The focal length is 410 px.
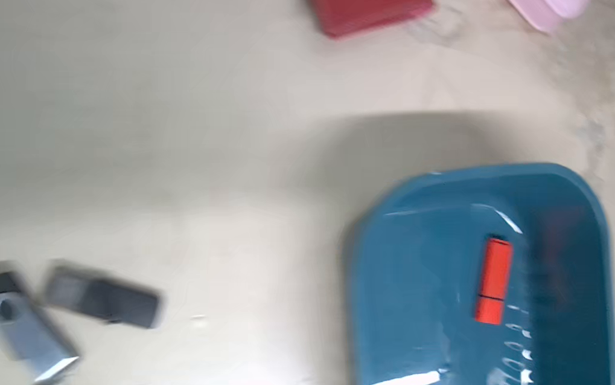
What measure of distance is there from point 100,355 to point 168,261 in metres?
0.055

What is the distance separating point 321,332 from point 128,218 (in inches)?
4.74

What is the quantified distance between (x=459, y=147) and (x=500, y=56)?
67 millimetres

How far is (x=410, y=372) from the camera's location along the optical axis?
0.246 metres

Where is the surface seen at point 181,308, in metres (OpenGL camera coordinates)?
(-0.067, -0.061, -0.230)

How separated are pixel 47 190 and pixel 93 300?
0.055 meters

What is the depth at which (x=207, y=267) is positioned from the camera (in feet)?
0.767

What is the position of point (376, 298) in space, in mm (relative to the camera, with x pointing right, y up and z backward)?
(44, -62, -245)

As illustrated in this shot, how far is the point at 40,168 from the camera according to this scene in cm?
22.6

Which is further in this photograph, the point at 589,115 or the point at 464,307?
the point at 589,115

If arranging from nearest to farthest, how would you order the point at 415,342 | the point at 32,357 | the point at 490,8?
1. the point at 32,357
2. the point at 415,342
3. the point at 490,8

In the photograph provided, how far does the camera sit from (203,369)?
0.228 m

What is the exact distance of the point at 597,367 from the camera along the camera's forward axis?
0.211 m

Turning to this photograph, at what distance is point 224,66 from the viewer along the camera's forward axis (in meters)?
0.244

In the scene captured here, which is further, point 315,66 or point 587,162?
point 587,162

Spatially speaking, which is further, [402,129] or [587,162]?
[587,162]

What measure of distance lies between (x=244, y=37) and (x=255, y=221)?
96mm

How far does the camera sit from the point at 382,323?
0.245 m

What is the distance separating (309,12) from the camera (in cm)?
25.4

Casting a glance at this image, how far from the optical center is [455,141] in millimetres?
265

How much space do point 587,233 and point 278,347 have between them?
191mm

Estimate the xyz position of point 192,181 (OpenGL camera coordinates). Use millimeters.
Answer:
(-60, 4, -237)

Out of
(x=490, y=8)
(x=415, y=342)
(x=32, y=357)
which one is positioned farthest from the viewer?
(x=490, y=8)
